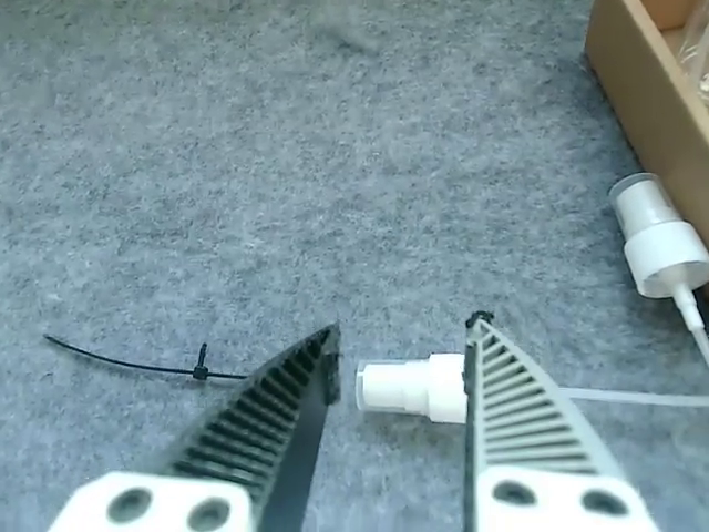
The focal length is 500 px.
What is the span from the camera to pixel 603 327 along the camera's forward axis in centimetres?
17.7

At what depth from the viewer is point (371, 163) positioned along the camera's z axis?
0.716 feet

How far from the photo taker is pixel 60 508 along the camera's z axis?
0.601 ft

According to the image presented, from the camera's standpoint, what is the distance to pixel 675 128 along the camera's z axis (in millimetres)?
166

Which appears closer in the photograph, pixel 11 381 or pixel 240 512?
pixel 240 512

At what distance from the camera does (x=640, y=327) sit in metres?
0.17

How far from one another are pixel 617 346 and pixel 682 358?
0.02m

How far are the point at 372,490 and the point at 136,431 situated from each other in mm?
92

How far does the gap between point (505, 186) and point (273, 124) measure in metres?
0.11

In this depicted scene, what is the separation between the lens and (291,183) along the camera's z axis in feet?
0.73

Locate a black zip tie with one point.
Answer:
(201, 372)

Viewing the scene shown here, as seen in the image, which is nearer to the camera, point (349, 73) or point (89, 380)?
point (89, 380)

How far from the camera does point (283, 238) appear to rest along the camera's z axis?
0.21m

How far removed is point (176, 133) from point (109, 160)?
35 millimetres

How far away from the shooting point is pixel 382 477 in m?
0.17

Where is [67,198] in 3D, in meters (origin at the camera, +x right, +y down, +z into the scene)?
(-0.136, -0.031, 0.239)

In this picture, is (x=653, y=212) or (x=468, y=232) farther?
(x=468, y=232)

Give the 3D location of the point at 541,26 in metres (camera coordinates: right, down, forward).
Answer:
(0.086, -0.110, 0.232)
